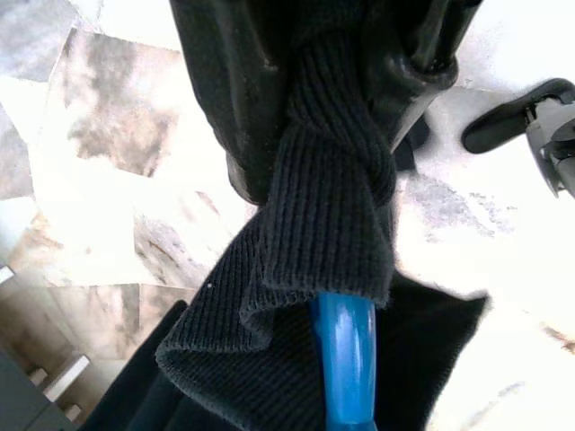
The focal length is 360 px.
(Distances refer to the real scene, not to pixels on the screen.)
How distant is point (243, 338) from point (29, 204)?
120.2cm

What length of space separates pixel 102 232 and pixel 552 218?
1.099 m

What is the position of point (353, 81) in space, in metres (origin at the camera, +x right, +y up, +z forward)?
(0.011, 0.023, 0.058)

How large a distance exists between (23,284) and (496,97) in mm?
1413

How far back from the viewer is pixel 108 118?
865 millimetres

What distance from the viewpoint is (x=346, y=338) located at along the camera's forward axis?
0.236ft

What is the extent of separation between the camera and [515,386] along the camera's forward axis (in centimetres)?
96.1

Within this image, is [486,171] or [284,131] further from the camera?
[486,171]

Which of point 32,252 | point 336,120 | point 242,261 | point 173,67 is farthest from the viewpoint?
point 32,252

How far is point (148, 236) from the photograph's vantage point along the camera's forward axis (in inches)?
38.90

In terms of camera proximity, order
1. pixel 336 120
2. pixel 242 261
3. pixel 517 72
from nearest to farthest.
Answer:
1. pixel 336 120
2. pixel 242 261
3. pixel 517 72

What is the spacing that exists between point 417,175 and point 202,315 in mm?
730

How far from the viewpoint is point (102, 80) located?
0.827m

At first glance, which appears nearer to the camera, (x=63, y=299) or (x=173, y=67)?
(x=173, y=67)

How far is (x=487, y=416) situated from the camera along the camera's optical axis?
103.5cm

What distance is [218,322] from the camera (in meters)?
0.080

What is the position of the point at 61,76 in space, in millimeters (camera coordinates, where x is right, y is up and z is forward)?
(-537, 344, 846)

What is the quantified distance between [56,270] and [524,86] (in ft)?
4.253

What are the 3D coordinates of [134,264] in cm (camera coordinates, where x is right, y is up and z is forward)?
(-44.4, -12.4, 103.8)

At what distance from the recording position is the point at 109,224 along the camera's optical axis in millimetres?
1000

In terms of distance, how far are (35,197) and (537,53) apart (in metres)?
1.228

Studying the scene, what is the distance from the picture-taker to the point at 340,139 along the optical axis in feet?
0.188
